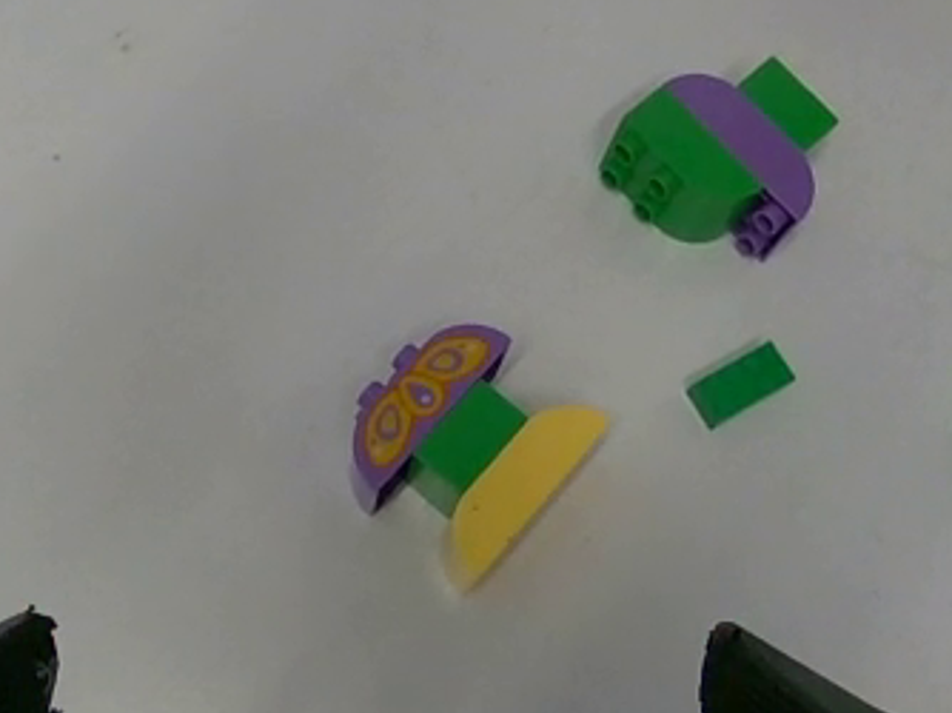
> Teleop check — nudging the hand 300 mm forward, would it still be short of the purple lego at x=400, y=409? (Y/N)
N.
